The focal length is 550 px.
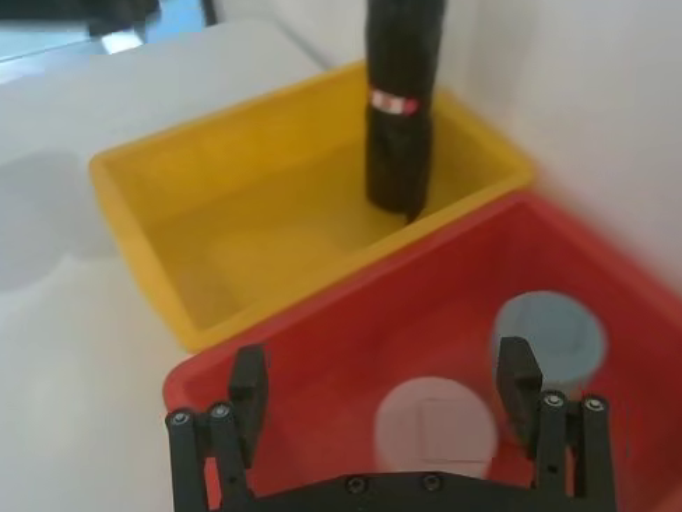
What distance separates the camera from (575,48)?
0.293 meters

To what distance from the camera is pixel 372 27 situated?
0.312 m

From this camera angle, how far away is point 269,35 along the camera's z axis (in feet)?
1.935

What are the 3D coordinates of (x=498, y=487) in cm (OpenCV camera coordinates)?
(3.3, 4.8, 11.3)

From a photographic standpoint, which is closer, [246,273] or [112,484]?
[112,484]

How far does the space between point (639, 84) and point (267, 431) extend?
26.8 centimetres

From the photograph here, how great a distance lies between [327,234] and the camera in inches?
15.87

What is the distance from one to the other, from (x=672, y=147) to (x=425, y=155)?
152 mm

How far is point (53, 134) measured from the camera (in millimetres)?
495

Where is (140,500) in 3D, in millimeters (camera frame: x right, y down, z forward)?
(-106, 130, 293)

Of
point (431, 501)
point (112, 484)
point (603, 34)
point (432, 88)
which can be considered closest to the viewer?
point (431, 501)

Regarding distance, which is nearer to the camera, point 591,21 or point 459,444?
point 459,444

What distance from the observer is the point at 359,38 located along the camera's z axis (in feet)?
1.583

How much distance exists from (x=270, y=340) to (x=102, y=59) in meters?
0.444

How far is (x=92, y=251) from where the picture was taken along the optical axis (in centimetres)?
40.5

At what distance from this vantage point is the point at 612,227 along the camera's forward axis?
31.8 cm

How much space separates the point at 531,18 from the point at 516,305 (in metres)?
0.171

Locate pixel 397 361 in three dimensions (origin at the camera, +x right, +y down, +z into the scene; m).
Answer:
(0.034, 0.064, 0.331)

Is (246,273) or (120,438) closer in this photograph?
(120,438)

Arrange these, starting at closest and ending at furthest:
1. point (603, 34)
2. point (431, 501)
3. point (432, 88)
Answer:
point (431, 501), point (603, 34), point (432, 88)

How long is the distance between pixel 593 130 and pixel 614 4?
0.067 metres

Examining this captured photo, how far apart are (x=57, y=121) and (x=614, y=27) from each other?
1.514ft

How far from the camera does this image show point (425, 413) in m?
0.225
